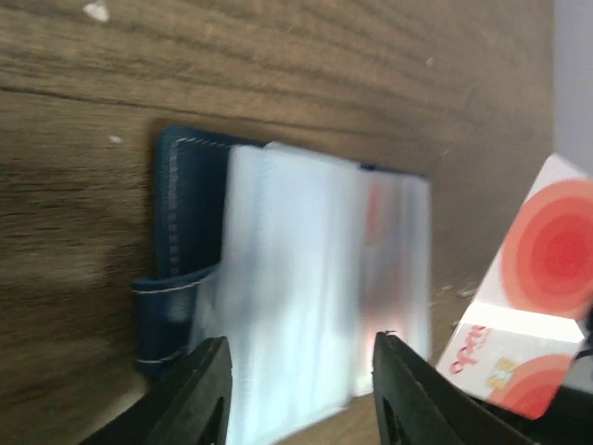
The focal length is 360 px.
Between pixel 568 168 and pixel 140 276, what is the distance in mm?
138

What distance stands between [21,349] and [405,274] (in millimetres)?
153

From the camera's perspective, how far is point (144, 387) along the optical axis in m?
0.097

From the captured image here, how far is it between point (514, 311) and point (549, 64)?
0.533 m

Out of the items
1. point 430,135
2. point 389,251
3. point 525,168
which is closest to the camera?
point 389,251

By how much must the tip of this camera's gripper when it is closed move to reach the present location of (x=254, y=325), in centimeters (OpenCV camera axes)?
(-1.5, -0.4, 1.6)

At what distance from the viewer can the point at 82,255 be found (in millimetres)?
86

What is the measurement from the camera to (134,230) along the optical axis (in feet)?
0.310

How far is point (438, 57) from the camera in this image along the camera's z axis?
0.232m

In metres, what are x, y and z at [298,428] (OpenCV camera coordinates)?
(-0.001, 0.072, 0.129)

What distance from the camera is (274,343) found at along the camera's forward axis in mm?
117

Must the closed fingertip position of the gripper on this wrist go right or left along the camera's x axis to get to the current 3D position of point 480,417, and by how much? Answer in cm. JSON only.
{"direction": "right", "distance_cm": 2.7}

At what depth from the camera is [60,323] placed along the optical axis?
8.3 cm

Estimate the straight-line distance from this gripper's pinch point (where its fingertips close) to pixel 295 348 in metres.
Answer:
0.029

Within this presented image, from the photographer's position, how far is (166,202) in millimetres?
97

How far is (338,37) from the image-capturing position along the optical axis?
0.511 ft

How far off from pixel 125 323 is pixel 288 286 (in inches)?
1.94

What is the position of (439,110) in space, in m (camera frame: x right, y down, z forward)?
(0.091, -0.075, 0.235)

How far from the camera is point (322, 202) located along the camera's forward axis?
0.130 m

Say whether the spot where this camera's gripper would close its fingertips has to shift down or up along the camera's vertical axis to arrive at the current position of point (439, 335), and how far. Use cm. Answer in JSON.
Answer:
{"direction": "down", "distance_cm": 3.9}

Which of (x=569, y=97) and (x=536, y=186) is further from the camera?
(x=569, y=97)

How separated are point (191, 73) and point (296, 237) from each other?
0.059m

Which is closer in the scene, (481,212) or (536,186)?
(536,186)

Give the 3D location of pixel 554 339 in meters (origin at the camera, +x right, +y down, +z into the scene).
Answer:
(0.091, 0.041, 0.128)

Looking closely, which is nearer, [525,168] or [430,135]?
[430,135]

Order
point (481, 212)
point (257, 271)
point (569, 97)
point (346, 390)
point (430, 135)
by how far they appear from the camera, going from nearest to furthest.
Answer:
point (257, 271) < point (346, 390) < point (430, 135) < point (481, 212) < point (569, 97)
